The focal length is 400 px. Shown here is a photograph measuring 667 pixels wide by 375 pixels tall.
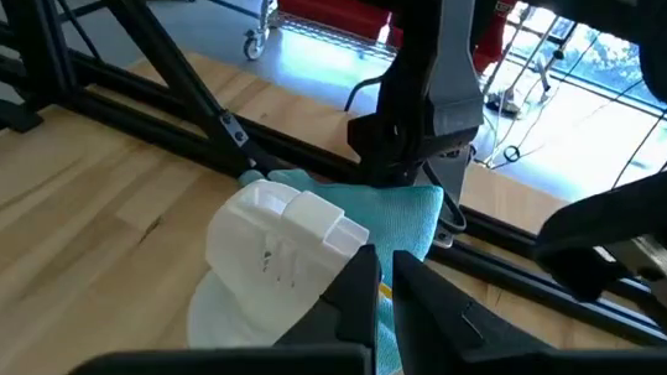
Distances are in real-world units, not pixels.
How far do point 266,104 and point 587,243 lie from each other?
449mm

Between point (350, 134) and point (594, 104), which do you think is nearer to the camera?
point (350, 134)

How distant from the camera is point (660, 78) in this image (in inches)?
6.41

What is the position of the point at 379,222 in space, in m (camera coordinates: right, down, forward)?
(0.038, 0.029, 0.326)

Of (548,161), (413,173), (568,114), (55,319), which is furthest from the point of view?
(568,114)

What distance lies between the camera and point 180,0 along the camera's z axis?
7.314ft

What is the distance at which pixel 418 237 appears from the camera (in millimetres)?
327

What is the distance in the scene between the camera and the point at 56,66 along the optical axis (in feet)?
1.343

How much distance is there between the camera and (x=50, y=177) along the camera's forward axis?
0.370 metres

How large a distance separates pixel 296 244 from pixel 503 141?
2.063m

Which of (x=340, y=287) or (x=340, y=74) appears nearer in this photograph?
(x=340, y=287)

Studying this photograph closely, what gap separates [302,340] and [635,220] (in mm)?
98

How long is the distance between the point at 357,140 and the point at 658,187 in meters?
0.269

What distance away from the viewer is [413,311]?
0.244ft

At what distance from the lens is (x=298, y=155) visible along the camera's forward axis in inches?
17.06

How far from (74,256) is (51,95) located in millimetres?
208

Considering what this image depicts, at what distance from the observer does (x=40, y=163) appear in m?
0.379

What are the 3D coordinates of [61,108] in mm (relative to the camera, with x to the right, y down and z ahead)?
(-287, -83, 435)

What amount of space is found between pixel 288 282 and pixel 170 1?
2.452 m

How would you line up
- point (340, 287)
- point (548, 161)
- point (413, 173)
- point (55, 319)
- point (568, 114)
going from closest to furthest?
point (340, 287), point (55, 319), point (413, 173), point (548, 161), point (568, 114)

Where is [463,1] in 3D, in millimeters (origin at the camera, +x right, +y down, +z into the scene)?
(93, -133, 283)

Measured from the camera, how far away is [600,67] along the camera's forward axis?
2.562 meters

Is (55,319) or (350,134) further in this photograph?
(350,134)
